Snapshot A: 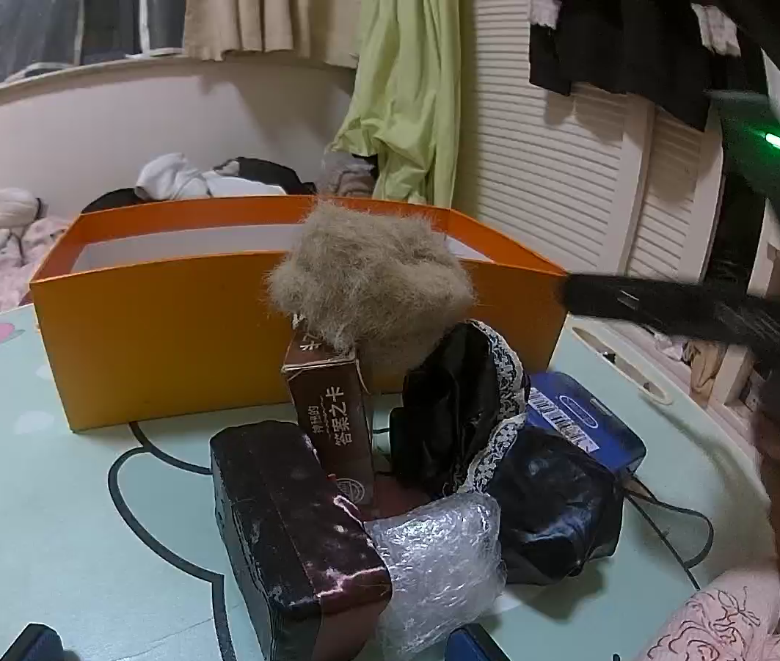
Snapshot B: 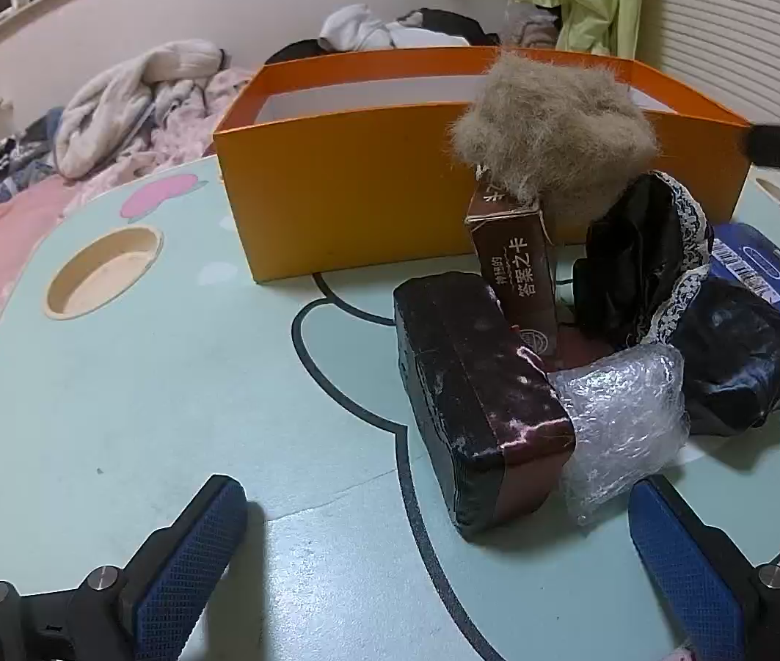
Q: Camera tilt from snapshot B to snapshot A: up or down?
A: Up
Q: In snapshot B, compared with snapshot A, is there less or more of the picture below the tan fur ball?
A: More
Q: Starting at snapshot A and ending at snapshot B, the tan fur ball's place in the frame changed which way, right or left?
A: Right
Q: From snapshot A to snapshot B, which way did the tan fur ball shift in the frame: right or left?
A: Right
